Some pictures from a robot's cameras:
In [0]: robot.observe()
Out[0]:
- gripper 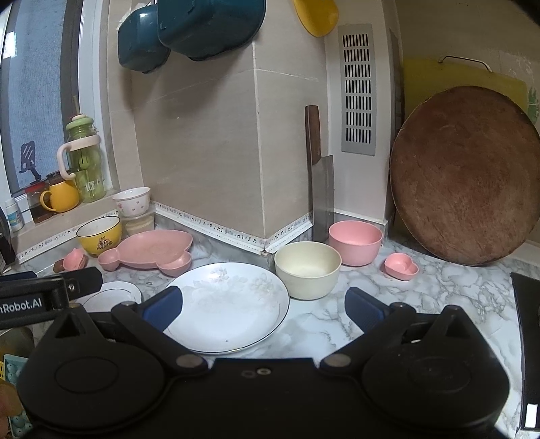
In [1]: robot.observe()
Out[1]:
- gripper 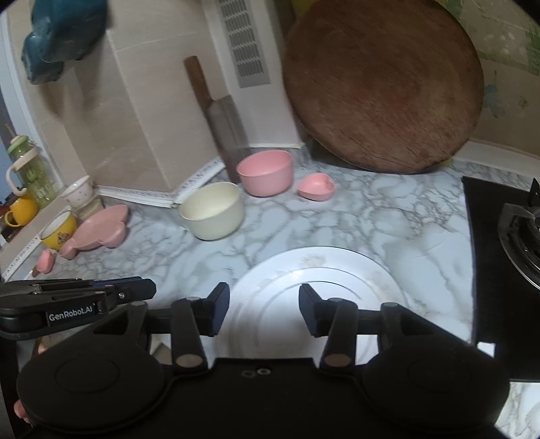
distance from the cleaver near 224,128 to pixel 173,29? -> 24.5 cm
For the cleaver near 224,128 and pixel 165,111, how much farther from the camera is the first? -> 11.2 cm
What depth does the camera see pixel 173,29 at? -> 33.8 cm
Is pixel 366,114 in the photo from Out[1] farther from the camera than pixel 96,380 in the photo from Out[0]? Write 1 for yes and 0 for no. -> 1
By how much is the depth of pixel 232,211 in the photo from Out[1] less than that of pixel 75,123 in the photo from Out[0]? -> 9.0 cm
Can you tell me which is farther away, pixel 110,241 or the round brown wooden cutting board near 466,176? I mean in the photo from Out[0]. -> pixel 110,241
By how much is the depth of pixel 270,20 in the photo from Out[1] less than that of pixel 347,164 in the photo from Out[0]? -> 17.9 cm
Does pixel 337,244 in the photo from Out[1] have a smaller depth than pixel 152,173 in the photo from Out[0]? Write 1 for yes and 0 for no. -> 1
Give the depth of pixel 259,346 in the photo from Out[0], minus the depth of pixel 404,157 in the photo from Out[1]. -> -10.2 cm
